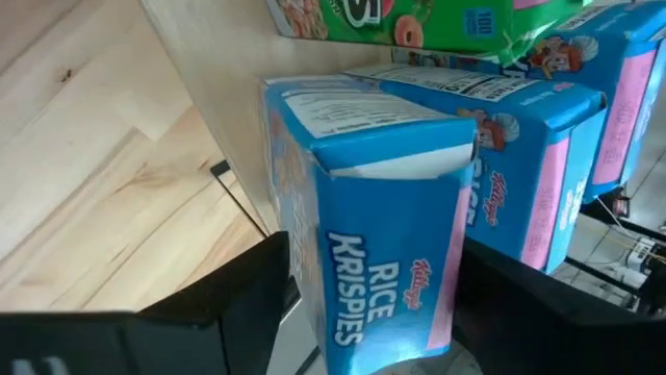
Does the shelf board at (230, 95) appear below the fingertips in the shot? No.
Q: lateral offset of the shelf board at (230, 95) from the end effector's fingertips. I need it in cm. The left-right offset of the shelf board at (230, 95) with respect to the end effector is 6.3cm left.
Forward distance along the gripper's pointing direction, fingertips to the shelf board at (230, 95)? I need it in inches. The approach depth from the fingertips to the shelf board at (230, 95) is about 3.1in.
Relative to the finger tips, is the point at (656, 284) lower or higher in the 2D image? In the 2D image, the point at (656, 284) appears lower than the finger tips.
